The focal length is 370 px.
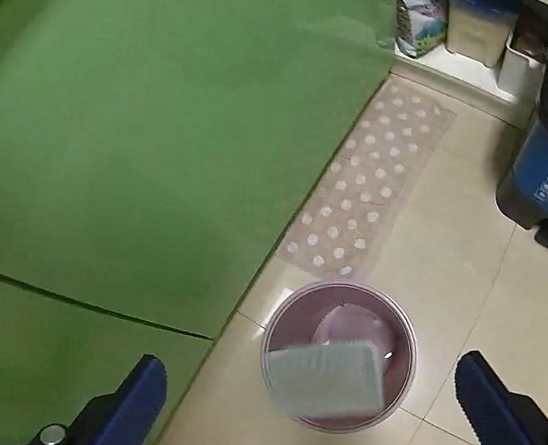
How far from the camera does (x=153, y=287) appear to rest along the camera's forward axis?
477mm

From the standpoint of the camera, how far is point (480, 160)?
81.0 cm

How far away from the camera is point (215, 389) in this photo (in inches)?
29.39

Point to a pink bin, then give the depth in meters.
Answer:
(348,321), 0.643 meters

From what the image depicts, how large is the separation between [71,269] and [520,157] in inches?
29.79

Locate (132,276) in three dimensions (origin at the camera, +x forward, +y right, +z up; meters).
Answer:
(0.429, -0.175, -0.063)

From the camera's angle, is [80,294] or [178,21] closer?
[178,21]

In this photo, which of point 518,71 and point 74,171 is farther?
point 518,71

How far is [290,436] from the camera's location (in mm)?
675

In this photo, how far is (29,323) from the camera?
30.1 cm

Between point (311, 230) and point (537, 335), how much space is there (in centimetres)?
57.1

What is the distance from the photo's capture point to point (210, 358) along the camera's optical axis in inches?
30.51

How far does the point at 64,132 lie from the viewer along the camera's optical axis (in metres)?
0.266

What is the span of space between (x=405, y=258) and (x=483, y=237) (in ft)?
0.638

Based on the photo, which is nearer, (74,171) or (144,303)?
(74,171)

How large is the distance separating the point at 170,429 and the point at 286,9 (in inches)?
33.43

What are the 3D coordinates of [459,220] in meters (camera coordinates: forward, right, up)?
(0.768, 0.419, 0.010)

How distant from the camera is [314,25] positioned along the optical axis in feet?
1.665
